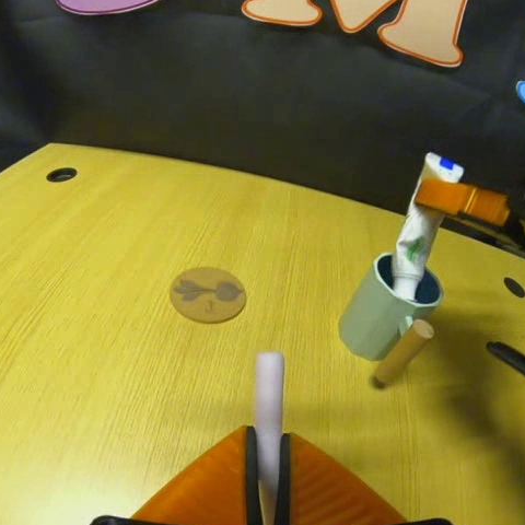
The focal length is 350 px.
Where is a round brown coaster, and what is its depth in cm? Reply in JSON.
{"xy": [208, 293], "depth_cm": 39.8}
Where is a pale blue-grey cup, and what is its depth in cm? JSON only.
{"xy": [377, 314], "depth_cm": 33.9}
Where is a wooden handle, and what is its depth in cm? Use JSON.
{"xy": [403, 353], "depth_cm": 30.4}
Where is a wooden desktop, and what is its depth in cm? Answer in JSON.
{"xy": [44, 374], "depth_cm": 26.6}
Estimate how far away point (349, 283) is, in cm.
48.2
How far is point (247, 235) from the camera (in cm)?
50.4
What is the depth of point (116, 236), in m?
0.426
